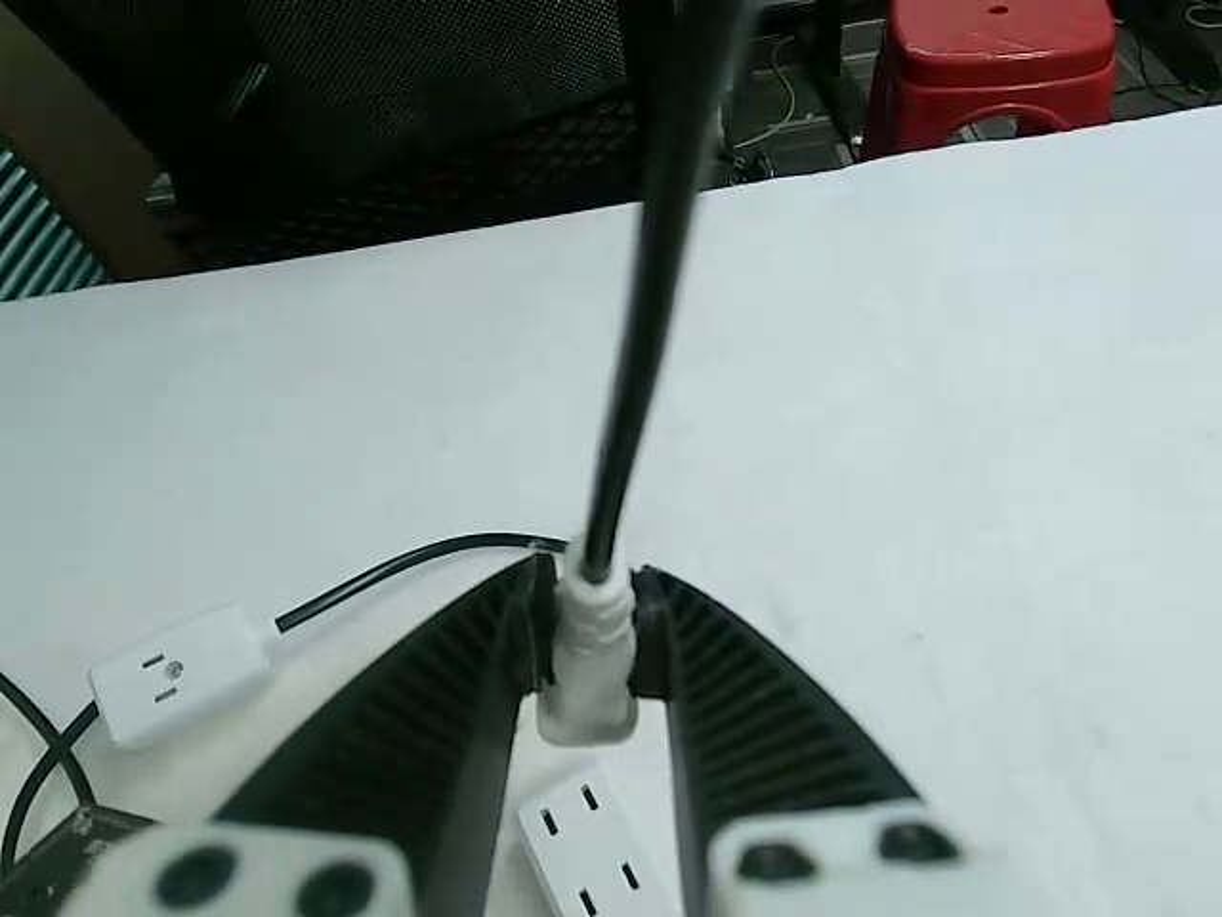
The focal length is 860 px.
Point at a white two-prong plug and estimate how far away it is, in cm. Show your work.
Pixel: (585, 675)
Endpoints: (552, 642), (634, 642)
Apparent size = 634 - 552 = 82 px
True size ≈ 1.2 cm
Distance from the camera = focal length × true size / apparent size = 860 × 1.2 / 82 = 12.6 cm
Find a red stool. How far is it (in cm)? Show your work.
Pixel: (993, 48)
Endpoints: (873, 80), (1114, 80)
Apparent size = 1114 - 873 = 241 px
True size ≈ 20.5 cm
Distance from the camera = focal length × true size / apparent size = 860 × 20.5 / 241 = 73.2 cm
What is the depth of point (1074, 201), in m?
0.39
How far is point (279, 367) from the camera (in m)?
0.40
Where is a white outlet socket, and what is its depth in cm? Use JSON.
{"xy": [585, 853], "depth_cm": 22.5}
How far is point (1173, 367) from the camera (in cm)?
32.4
